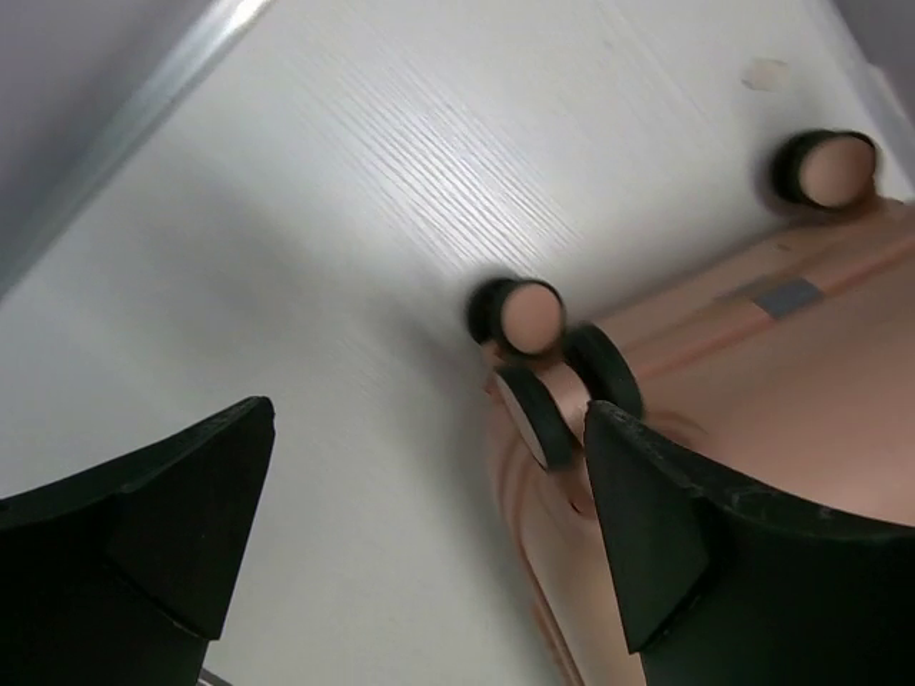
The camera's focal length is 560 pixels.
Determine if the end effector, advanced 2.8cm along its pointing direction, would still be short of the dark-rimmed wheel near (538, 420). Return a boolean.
True

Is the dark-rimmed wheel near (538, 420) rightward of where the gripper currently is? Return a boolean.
True

